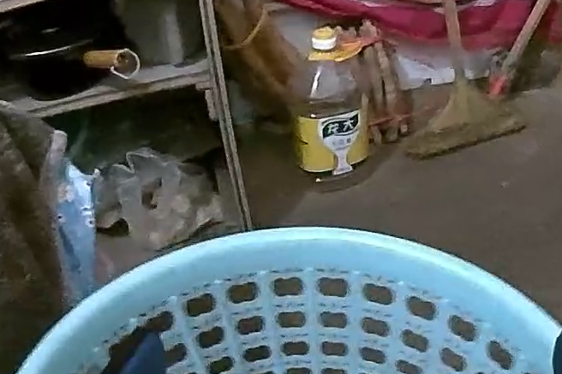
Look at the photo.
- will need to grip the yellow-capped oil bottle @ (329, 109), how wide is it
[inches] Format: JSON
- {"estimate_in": 5.8}
